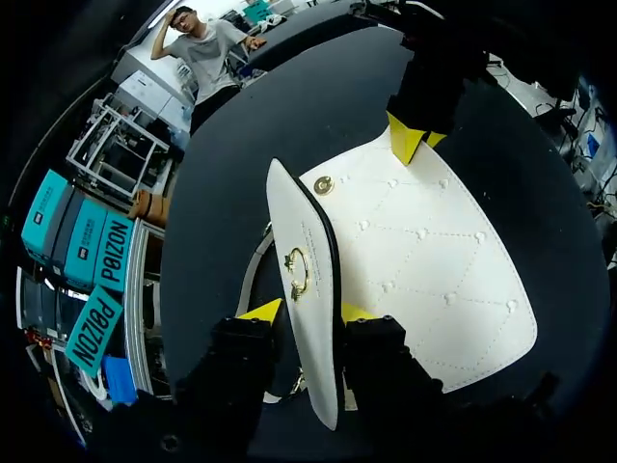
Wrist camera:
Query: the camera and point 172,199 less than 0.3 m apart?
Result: No.
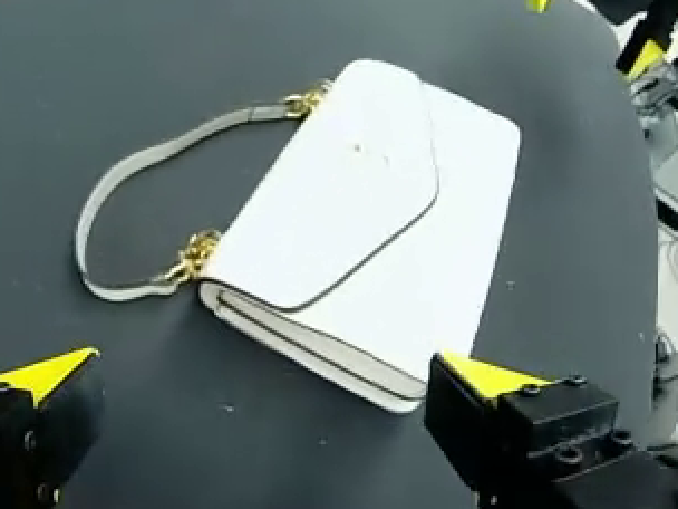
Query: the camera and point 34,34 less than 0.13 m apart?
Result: No.
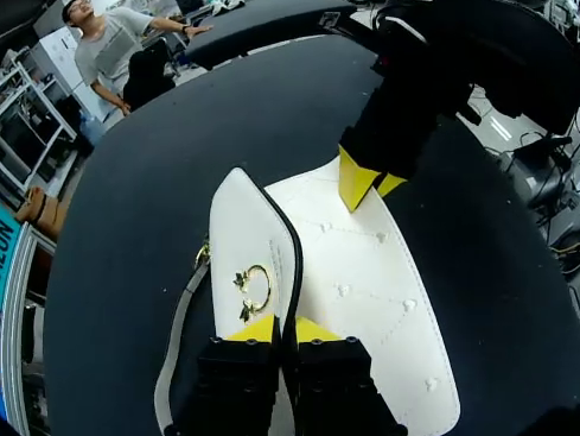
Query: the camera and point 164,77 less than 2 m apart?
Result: Yes.
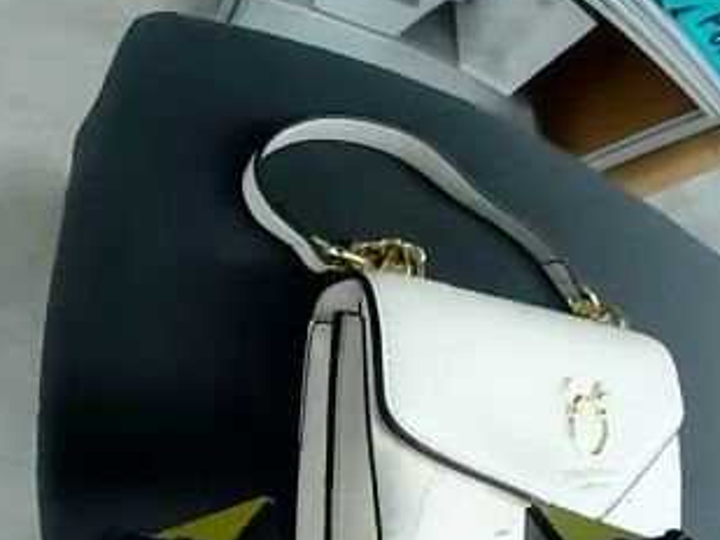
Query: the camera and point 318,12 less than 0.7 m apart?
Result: No.
